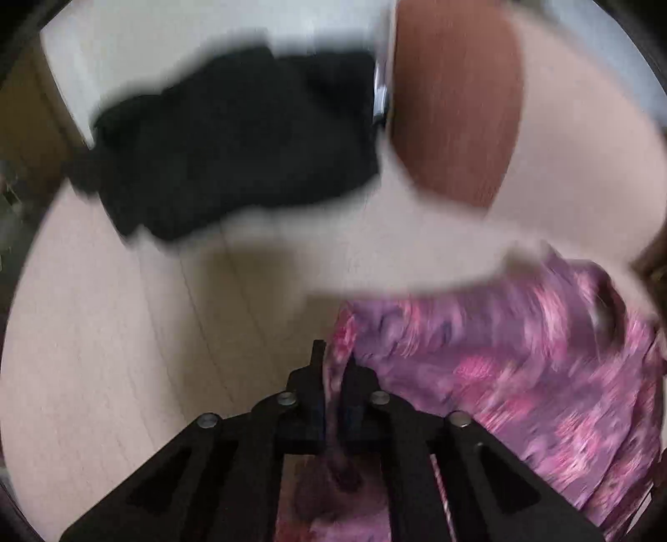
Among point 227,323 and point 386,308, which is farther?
point 227,323

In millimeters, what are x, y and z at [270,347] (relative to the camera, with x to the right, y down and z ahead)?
(-36, 40, 144)

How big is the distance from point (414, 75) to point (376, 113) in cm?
5.6

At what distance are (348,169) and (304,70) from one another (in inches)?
3.53

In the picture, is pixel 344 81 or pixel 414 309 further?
pixel 344 81

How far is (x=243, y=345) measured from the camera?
0.471 feet

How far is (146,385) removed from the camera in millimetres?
129

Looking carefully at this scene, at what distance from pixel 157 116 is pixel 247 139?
9.4 centimetres

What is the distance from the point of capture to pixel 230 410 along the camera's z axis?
4.94 inches

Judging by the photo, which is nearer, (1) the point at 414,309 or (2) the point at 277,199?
(1) the point at 414,309

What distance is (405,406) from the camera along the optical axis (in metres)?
0.07

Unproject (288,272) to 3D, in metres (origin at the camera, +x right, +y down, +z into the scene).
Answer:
(-0.029, -0.005, 0.168)

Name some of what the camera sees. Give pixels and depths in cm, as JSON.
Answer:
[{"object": "purple floral garment", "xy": [500, 355], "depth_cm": 12.8}]

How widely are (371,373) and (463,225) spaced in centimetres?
17.4

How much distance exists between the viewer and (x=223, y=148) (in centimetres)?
14.4

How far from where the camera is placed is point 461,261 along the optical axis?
0.610 feet

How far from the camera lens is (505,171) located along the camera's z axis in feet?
0.58

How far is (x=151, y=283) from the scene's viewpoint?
0.16 m
